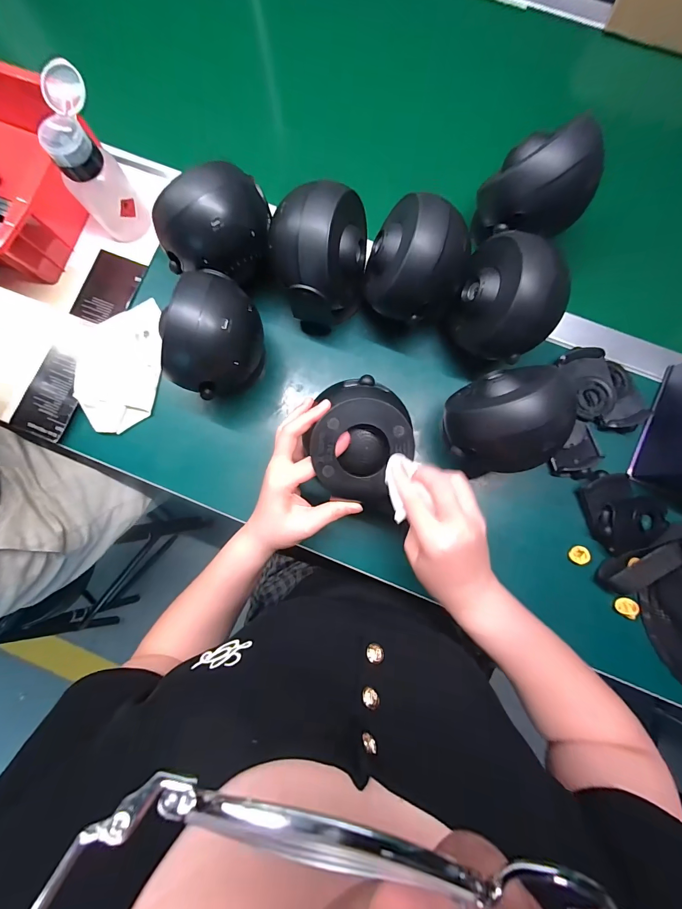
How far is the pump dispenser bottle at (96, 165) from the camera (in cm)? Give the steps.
Opposite edges: (45, 65), (131, 242)
Actual size ≈ 22.4 cm
Apparent size = √((131 - 45)² + (242 - 65)²) = 197 px
Focal length ≈ 360 px
Depth = focal length × actual size / apparent size = 360 × 22.4 / 197 = 40.9 cm
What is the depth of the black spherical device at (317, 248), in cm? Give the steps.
Opposite edges: (317, 180), (317, 336)
Actual size ≈ 16.9 cm
Apparent size = 336 - 180 = 156 px
Depth = focal length × actual size / apparent size = 360 × 16.9 / 156 = 39.0 cm
